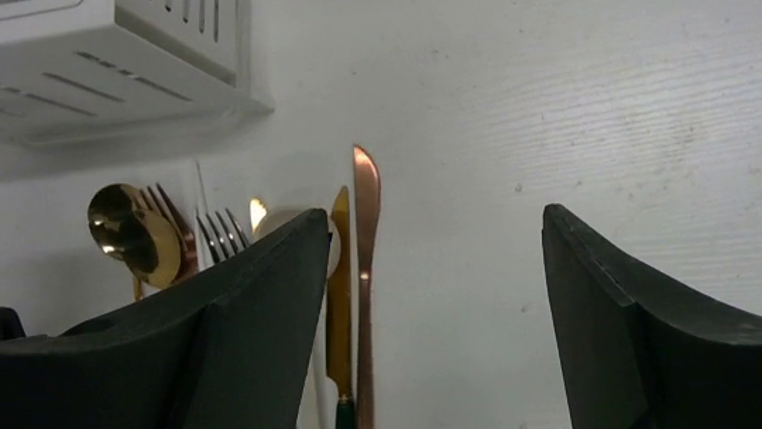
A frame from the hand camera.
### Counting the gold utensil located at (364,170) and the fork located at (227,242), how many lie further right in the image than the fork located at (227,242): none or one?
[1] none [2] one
2

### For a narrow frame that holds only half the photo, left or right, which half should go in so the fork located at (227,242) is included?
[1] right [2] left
2

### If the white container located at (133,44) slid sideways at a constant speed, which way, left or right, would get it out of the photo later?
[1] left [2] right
2

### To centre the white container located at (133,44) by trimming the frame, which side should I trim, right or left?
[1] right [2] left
1

